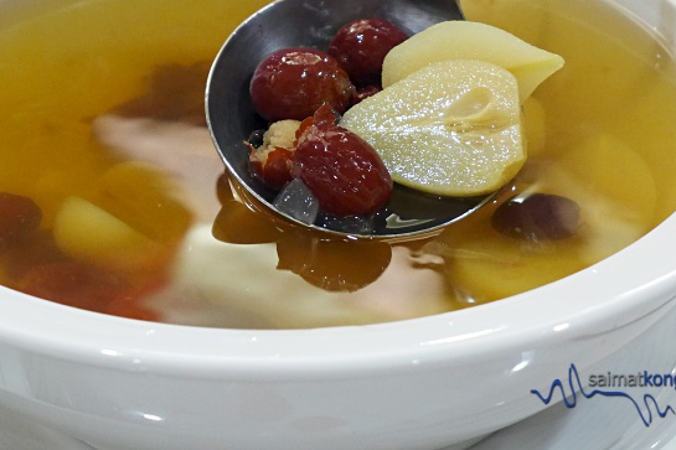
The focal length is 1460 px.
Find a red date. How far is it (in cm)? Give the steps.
Pixel: (340, 167)
Endpoints: (302, 123), (376, 210)
Span in pixels = √((376 − 302)² + (210 − 123)²) = 114 px
Actual span ≈ 2.7 cm
Distance = focal length × actual span ÷ span in pixels = 1460 × 2.7 ÷ 114 = 34.6 cm
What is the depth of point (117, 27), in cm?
42.7
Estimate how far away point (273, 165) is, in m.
0.352
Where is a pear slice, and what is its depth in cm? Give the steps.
Pixel: (471, 48)
Endpoints: (391, 50), (562, 60)
Span in pixels = √((562 − 391)² + (60 − 50)²) = 171 px
Actual span ≈ 4.4 cm
Distance = focal length × actual span ÷ span in pixels = 1460 × 4.4 ÷ 171 = 37.6 cm
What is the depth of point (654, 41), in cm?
39.7
